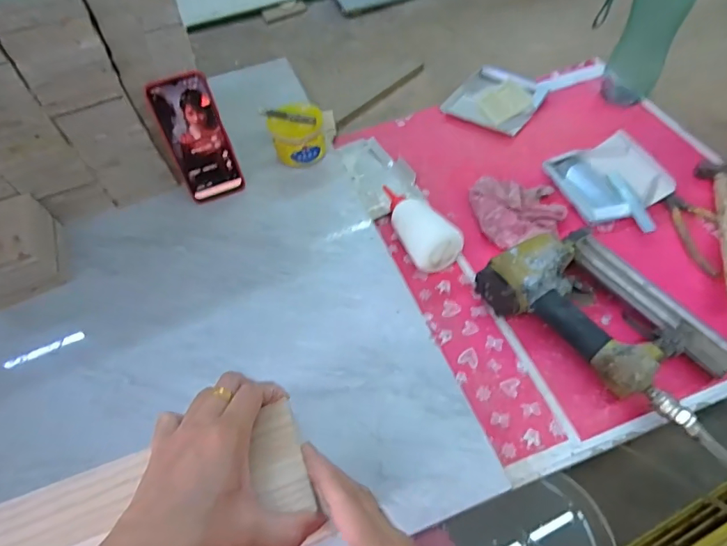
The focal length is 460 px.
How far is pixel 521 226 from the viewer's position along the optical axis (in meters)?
0.598

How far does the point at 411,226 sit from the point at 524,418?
25.4 cm

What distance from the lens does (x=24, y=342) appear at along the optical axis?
54.1 cm

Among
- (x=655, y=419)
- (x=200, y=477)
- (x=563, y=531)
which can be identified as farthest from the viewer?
(x=563, y=531)

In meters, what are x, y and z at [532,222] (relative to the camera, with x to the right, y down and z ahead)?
(0.222, -0.066, 0.604)

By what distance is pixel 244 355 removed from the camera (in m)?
0.536

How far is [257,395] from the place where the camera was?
0.338m

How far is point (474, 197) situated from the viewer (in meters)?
0.646

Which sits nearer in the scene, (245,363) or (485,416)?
(485,416)

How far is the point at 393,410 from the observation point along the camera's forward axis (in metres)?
0.480

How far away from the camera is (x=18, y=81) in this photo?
1.639 feet

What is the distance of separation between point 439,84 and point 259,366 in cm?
59.0

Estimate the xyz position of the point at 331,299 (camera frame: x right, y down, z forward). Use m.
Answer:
(-0.040, 0.033, 0.567)

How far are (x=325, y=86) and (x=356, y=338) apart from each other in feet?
1.661

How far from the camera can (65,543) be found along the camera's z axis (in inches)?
12.64

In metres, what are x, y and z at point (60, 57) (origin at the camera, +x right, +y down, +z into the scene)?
(-0.331, -0.235, 0.503)

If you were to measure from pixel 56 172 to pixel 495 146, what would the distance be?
24.59 inches

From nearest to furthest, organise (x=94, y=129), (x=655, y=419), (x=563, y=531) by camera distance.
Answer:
1. (x=655, y=419)
2. (x=94, y=129)
3. (x=563, y=531)

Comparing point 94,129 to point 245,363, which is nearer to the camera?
point 245,363

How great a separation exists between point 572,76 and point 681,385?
554mm

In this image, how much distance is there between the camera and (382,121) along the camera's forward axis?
782mm

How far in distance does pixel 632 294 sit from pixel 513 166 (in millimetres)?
265
